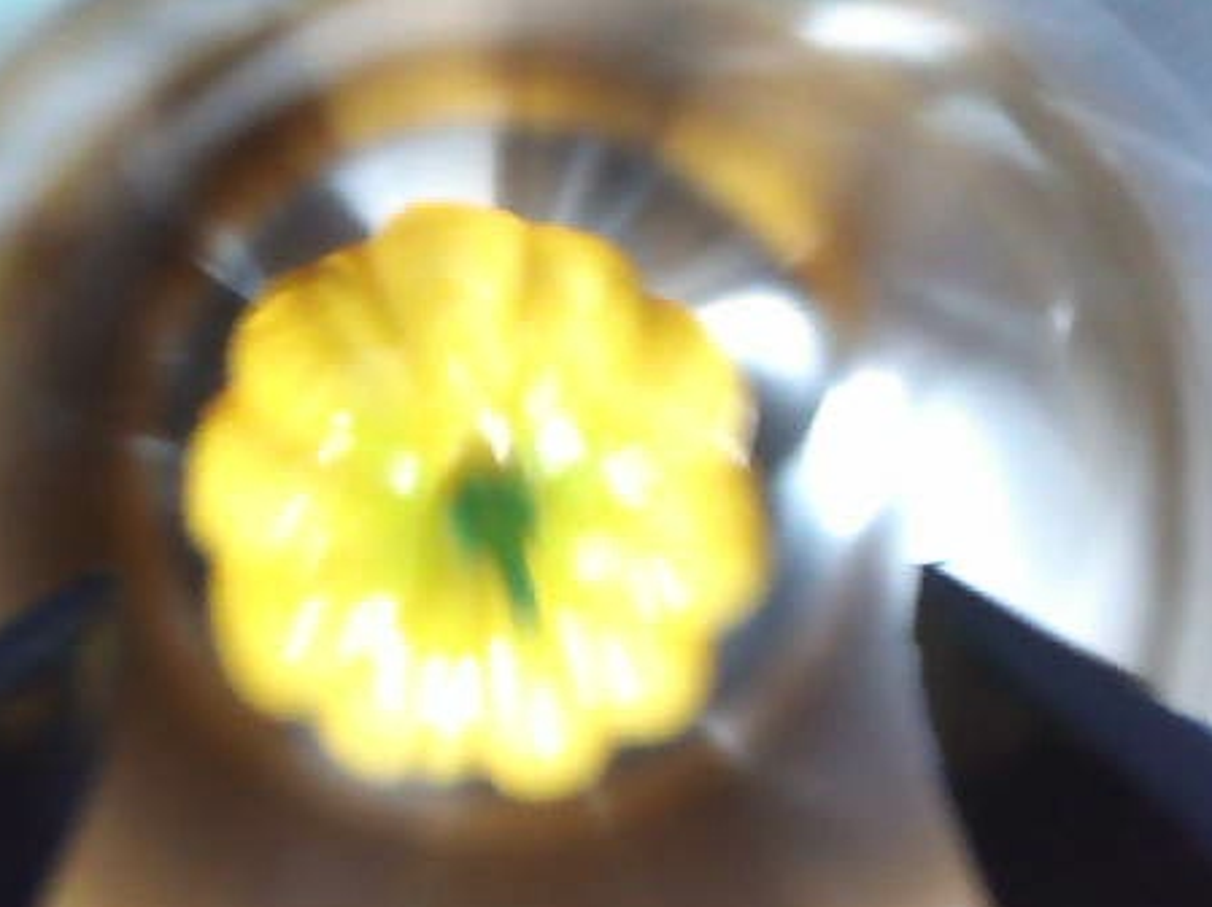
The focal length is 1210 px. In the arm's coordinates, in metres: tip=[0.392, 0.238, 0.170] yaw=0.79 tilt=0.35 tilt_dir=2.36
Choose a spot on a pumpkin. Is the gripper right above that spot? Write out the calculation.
Pumpkin: pixel (479, 533)
Going straight down, the gripper lands at: (518, 544)
Gap right in the picture ≈ -0.006 m
Gap up in the picture ≈ 0.001 m
Picture right, in the arm's axes = (cos(yaw), sin(yaw)) = (cos(0.79), sin(0.79)) = (0.704, 0.710)
Picture up, in the arm's axes = (-sin(yaw), cos(yaw)) = (-0.710, 0.704)
Move = gap right · picture right + gap up · picture up = -0.006 · (0.704, 0.710) + 0.001 · (-0.710, 0.704) = (-0.005, -0.004) m
Goal = tip + move = (0.392, 0.238) + (-0.005, -0.004) = (0.387, 0.234) m
Distance to move = √((-0.005)² + (-0.004)²) = 0.006 m
Lined up (within 0.02 m)? 0.006 < 0.02, so yes
